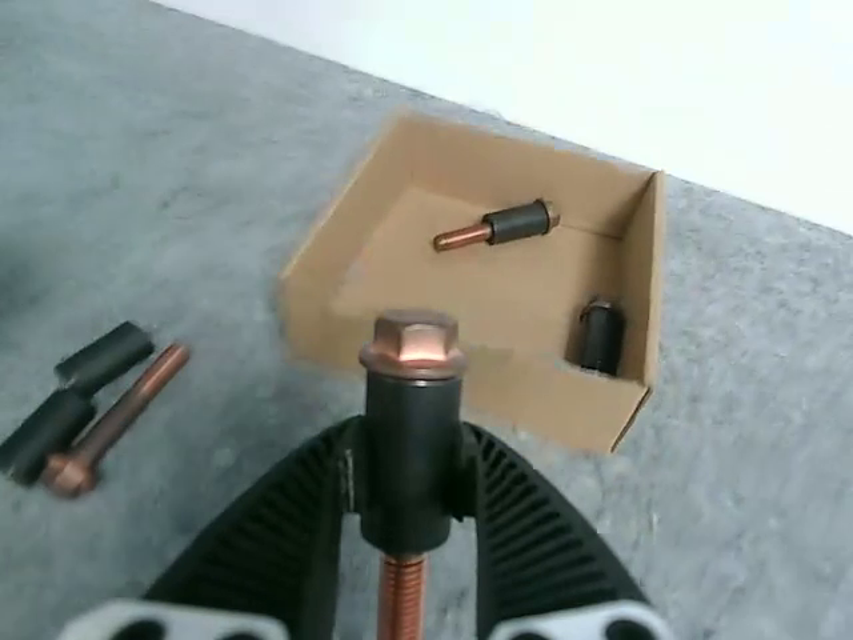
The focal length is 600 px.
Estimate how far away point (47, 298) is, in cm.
28.6
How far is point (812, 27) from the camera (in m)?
0.33
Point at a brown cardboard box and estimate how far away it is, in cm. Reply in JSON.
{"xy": [433, 174], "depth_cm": 35.6}
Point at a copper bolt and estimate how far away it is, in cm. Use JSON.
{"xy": [404, 574], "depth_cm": 12.0}
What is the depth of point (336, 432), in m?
0.12
